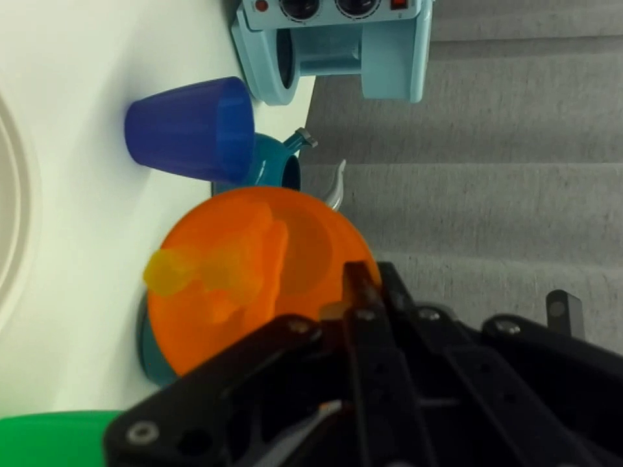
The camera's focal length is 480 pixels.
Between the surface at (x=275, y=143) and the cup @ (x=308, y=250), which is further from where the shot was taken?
the surface at (x=275, y=143)

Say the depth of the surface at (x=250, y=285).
approx. 17.2 cm

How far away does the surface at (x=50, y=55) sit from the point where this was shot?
approx. 26.6 cm

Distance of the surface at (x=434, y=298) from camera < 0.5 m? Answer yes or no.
no

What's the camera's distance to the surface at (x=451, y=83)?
approx. 120.6 cm

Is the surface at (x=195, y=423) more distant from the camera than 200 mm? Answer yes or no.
no

